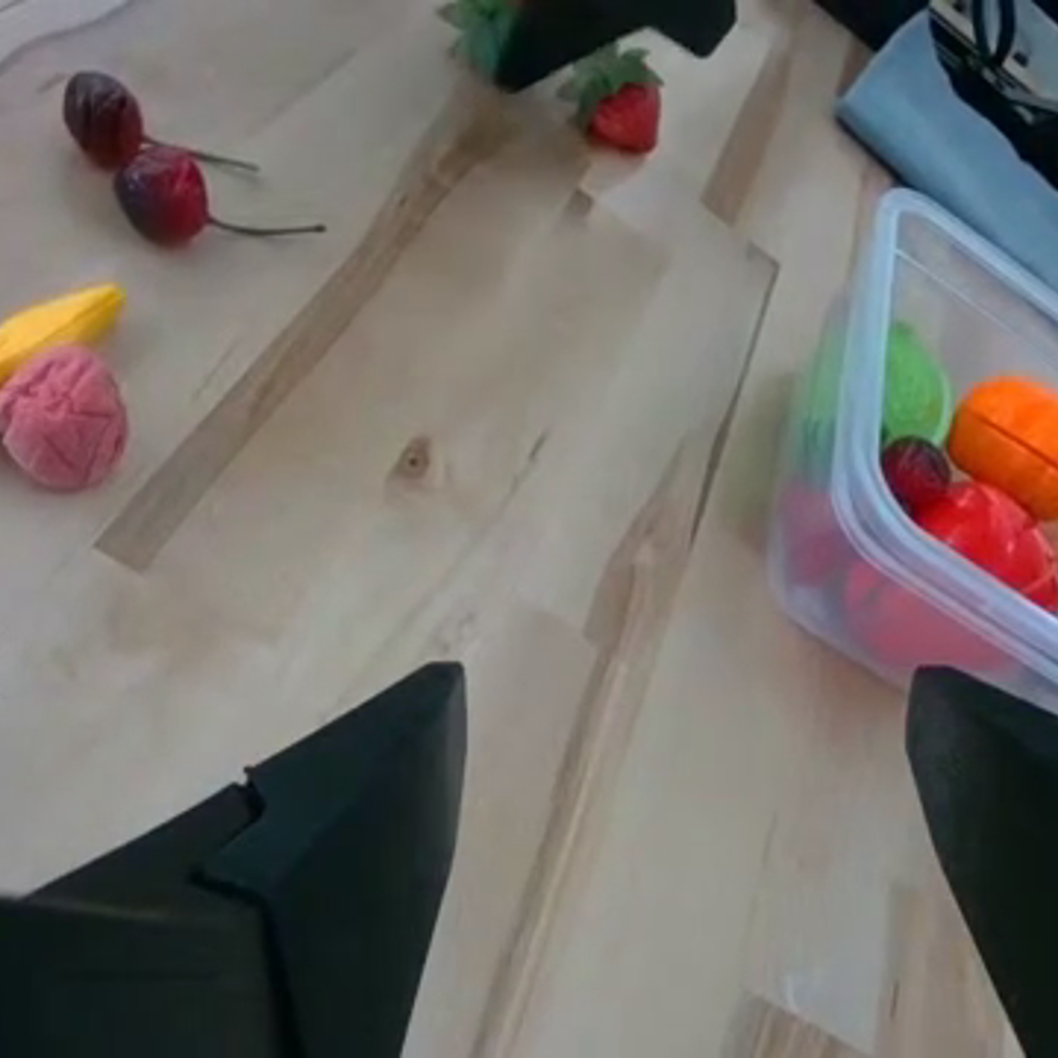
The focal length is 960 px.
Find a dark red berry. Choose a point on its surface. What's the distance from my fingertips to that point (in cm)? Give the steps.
Where the fingertips would meet: pixel (692, 705), depth ≈ 11.0 cm
Dark red berry: pixel (912, 459), depth ≈ 27.6 cm
Forward = object depth - fingertip depth = 27.6 - 11.0 = 16.6 cm
Right of the fingertips ≈ 7.9 cm
Down from the fingertips ≈ -4.2 cm
Straight-line distance = sqrt(forward^2 + right^2 + down^2) = sqrt(16.6^2 + 7.9^2 + (-4.2)^2) = 18.9 cm
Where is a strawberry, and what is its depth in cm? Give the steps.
Pixel: (612, 86)
Opposite edges: (576, 124), (660, 82)
Apparent size = sqrt((660 - 576)^2 + (124 - 82)^2) = 94 px
True size ≈ 3.6 cm
Depth = focal length * true size / apparent size = 960 * 3.6 / 94 = 36.8 cm
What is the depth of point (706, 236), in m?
0.38
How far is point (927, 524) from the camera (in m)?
0.28
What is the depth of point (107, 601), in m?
0.20
